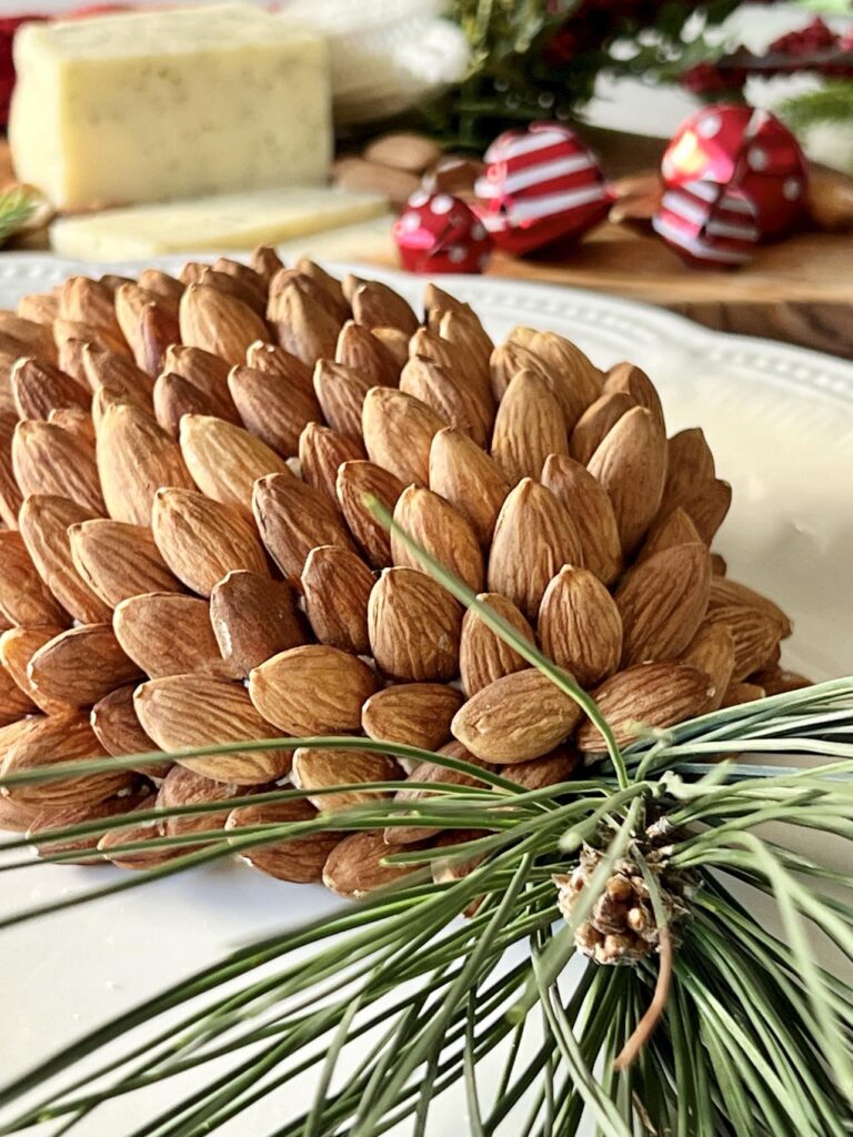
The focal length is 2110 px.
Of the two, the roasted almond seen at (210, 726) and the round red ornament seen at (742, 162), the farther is the round red ornament.
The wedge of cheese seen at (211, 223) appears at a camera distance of 51.9 cm.
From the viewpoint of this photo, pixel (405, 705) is 26.0 cm away.
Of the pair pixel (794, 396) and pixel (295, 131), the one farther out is pixel (295, 131).
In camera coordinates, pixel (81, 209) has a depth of 53.2 cm.
